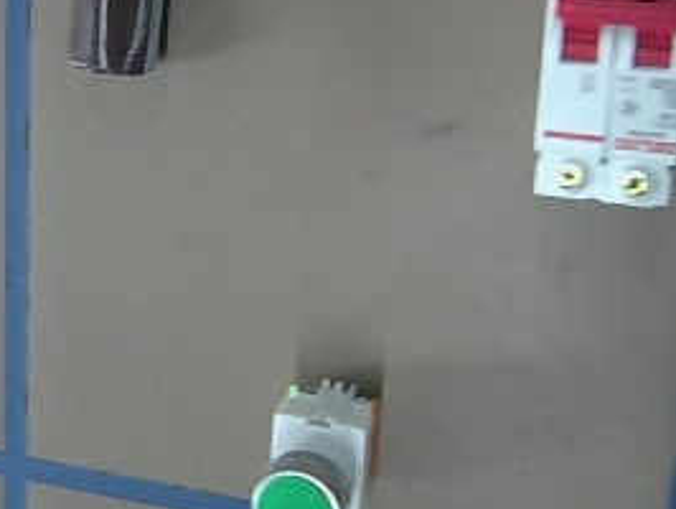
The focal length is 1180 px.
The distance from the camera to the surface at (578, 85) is 30.3 cm.
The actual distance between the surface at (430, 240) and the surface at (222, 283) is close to 7.5 cm.
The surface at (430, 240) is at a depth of 39.4 cm.
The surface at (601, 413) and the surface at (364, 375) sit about 7.8 cm from each other.
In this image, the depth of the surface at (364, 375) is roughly 41.1 cm.
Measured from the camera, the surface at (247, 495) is 43.3 cm away.
